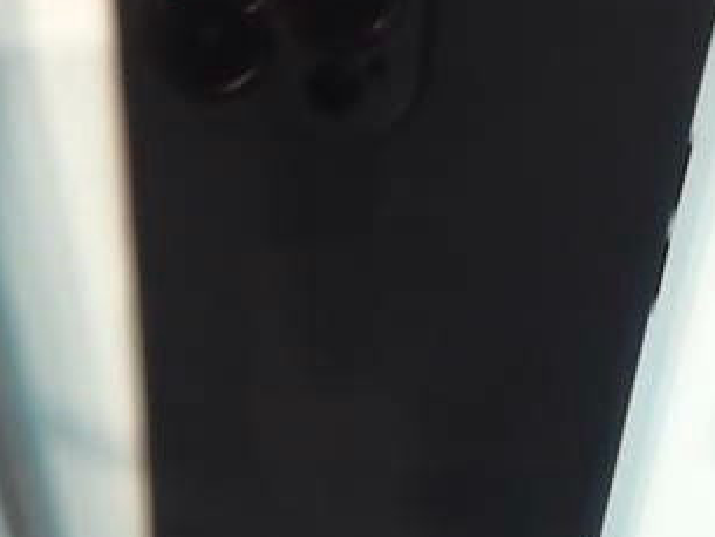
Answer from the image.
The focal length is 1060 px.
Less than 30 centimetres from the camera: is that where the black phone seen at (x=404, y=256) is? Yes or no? Yes
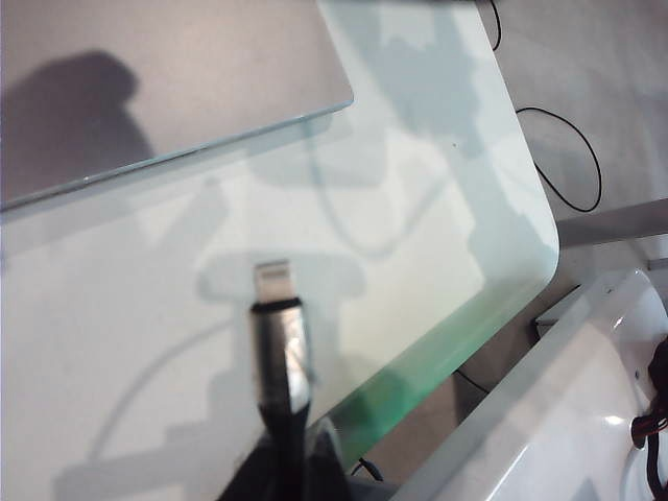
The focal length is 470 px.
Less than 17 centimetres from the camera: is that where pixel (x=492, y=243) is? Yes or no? No
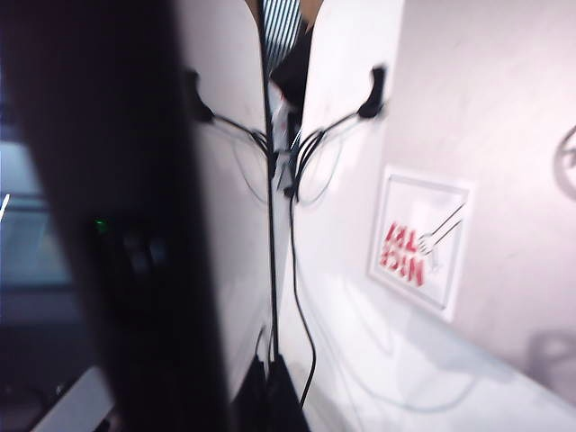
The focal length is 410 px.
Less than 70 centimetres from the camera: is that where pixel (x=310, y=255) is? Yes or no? Yes
